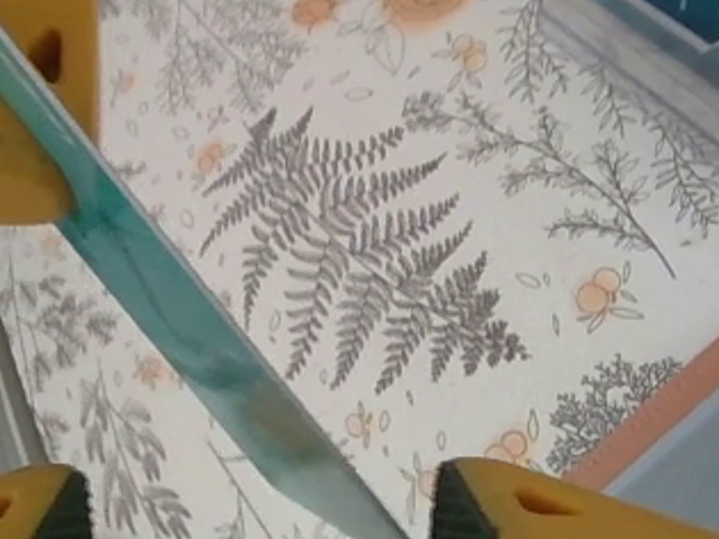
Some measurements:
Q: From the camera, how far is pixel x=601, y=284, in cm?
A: 30.2 centimeters
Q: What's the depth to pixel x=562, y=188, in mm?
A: 318 millimeters
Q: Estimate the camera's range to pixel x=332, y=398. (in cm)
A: 33.3 centimeters
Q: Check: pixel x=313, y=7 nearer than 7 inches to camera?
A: no
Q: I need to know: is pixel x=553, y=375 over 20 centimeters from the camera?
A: yes
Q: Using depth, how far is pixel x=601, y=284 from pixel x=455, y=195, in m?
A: 0.063 meters
